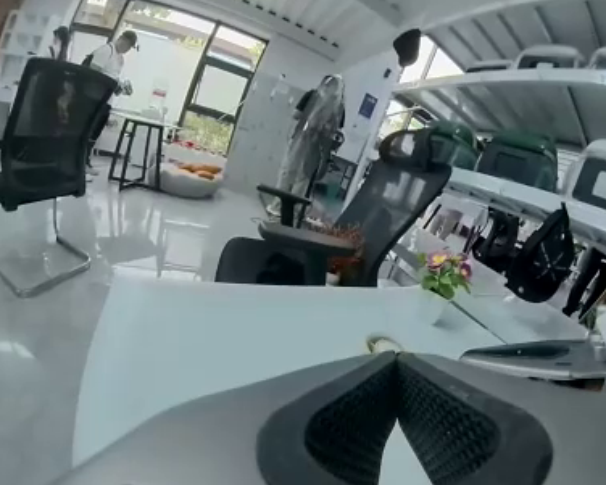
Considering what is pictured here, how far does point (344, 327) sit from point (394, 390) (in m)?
0.28

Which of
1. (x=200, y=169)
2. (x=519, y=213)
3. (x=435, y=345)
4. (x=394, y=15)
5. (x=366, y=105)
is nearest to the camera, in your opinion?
(x=435, y=345)

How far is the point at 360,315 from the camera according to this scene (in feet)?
1.32

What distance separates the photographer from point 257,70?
353.4cm

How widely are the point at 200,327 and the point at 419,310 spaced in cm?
36.6

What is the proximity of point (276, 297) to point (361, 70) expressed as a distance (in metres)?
4.80

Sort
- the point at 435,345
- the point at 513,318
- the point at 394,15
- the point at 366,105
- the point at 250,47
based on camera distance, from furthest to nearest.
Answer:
1. the point at 366,105
2. the point at 250,47
3. the point at 394,15
4. the point at 513,318
5. the point at 435,345

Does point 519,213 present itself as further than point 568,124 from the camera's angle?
Yes

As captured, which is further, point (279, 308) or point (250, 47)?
point (250, 47)

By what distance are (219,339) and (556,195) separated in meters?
0.77

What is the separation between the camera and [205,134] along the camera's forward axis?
154.14 inches

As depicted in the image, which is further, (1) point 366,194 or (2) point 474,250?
(2) point 474,250

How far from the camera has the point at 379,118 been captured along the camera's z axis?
1.26 m

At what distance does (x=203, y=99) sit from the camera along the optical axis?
374.3 centimetres

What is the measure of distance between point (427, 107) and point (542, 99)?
2.494ft

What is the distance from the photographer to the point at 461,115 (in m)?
1.09

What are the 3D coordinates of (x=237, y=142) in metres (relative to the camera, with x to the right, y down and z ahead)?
(-1.012, -1.443, 3.589)

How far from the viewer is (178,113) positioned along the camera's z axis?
3686mm

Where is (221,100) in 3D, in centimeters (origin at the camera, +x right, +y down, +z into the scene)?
(-144.4, -225.5, 380.2)

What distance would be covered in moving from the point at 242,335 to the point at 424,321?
0.33 meters

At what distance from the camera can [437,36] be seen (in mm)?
1008

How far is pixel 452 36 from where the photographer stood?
939 mm

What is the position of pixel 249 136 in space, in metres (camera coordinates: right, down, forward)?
(-0.854, -1.545, 3.580)
